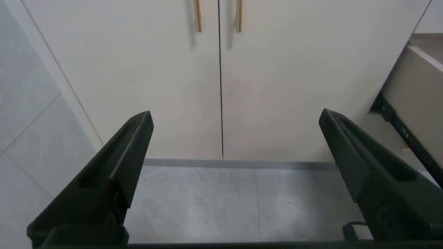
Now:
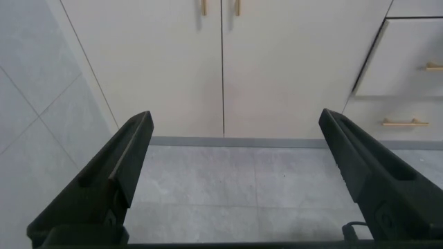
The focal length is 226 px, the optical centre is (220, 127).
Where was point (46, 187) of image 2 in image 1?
[11, 233]
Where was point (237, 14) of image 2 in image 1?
[238, 31]
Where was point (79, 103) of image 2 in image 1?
[58, 128]
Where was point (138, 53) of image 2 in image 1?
[124, 73]
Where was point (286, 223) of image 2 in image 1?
out of view
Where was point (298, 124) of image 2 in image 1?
[306, 147]
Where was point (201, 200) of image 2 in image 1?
[198, 232]
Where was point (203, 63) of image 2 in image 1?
[199, 83]
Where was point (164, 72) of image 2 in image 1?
[154, 93]
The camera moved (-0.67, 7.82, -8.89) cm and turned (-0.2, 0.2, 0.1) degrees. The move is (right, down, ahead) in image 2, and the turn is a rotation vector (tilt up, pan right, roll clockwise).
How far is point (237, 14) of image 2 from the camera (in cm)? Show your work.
In image 1: (238, 31)
Lens distortion: small
Without the rotation = (238, 31) rotated by (0.2, -0.2, -0.1) degrees = (237, 30)
Disparity in y = 30 - 14 = 16 px
Pixels from centre = 30 - 127 = -97 px
Depth = (focal length × move down - pixels from centre × move ahead) / disparity = (226 × 7.82 - (-97) × (-8.89)) / 16 = (1767.32 - 862.33) / 16 = 904.99 / 16 = 56.6 cm
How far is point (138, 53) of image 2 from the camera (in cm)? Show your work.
In image 1: (124, 73)
Lens distortion: small
Without the rotation = (124, 73) rotated by (0.2, -0.2, -0.1) degrees = (123, 72)
Disparity in y = 72 - 53 = 19 px
Pixels from centre = 72 - 127 = -55 px
Depth = (focal length × move down - pixels from centre × move ahead) / disparity = (226 × 7.82 - (-55) × (-8.89)) / 19 = (1767.32 - 488.95) / 19 = 1278.37 / 19 = 67.3 cm
